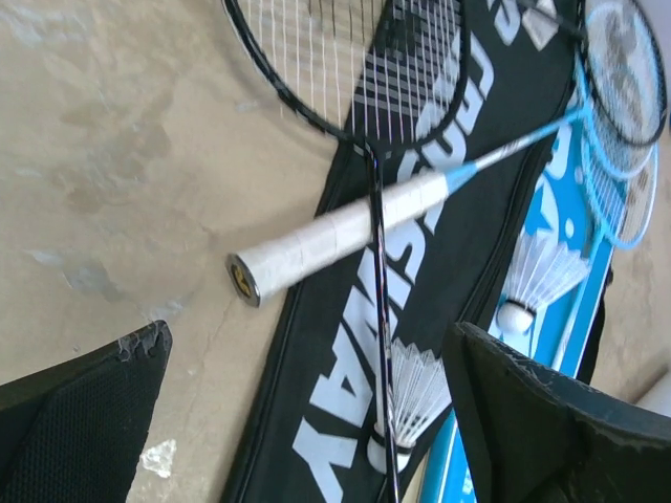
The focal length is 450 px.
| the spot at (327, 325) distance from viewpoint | 26.8 centimeters |
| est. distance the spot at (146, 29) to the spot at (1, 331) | 15.2 centimeters |
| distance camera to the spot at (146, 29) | 22.0 centimeters |
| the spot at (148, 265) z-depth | 21.4 centimeters |
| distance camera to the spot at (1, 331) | 17.8 centimeters |
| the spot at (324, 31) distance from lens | 28.9 centimeters |
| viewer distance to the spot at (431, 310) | 32.7 centimeters |
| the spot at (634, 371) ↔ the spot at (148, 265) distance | 62.1 centimeters |
